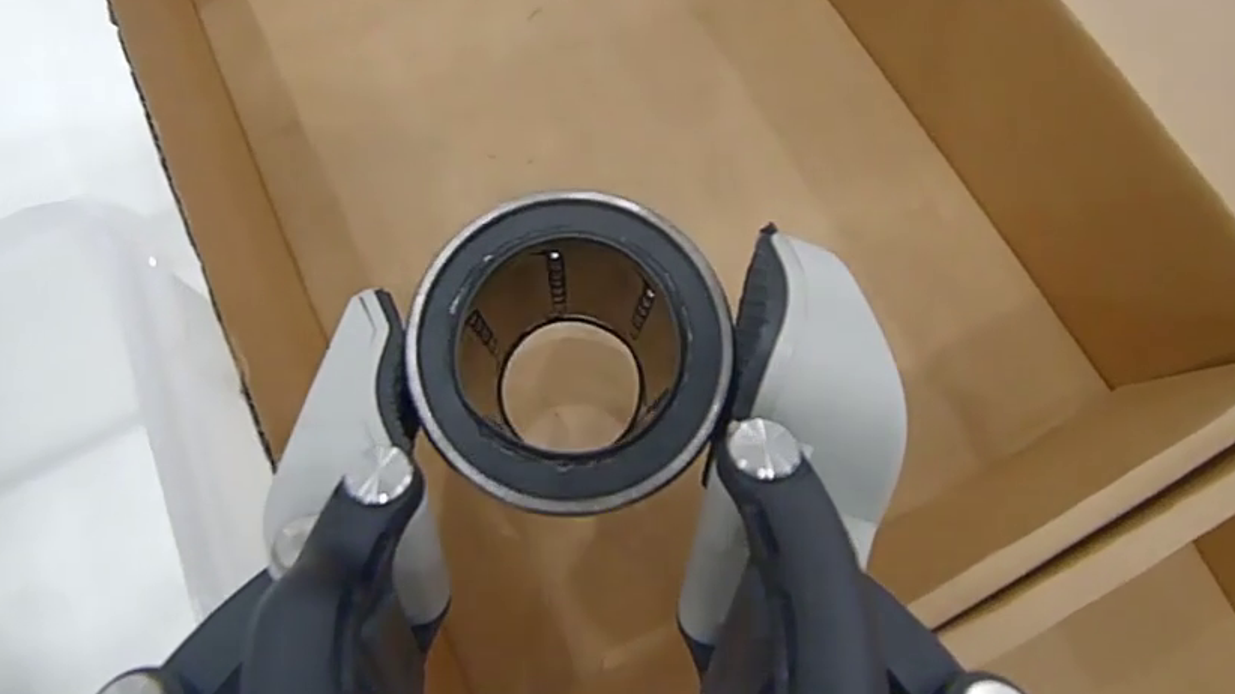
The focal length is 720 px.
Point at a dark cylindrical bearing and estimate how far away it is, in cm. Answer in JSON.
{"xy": [616, 247], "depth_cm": 11.8}
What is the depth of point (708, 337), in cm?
11.0
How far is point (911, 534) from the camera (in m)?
0.179
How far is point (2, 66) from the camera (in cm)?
26.5
